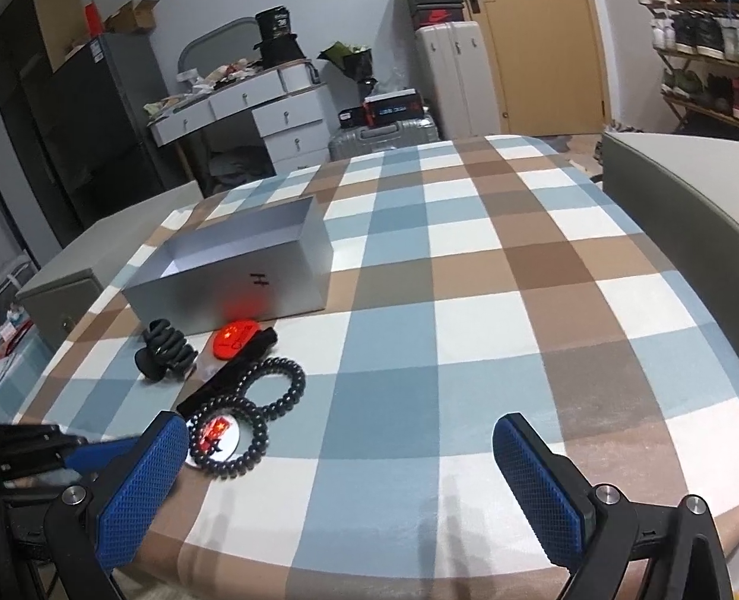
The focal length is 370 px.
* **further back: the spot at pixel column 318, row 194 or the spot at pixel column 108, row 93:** the spot at pixel column 108, row 93
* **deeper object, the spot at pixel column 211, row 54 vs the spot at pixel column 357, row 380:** the spot at pixel column 211, row 54
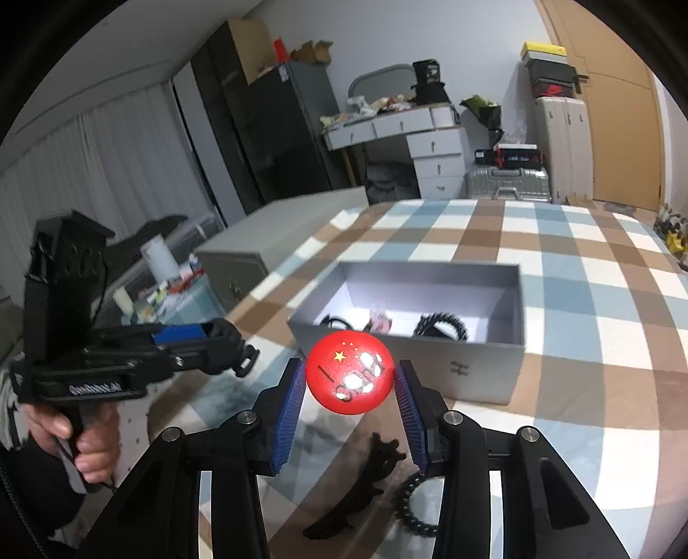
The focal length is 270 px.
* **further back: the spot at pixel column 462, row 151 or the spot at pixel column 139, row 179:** the spot at pixel column 139, row 179
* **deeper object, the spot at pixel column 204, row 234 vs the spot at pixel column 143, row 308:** the spot at pixel column 204, row 234
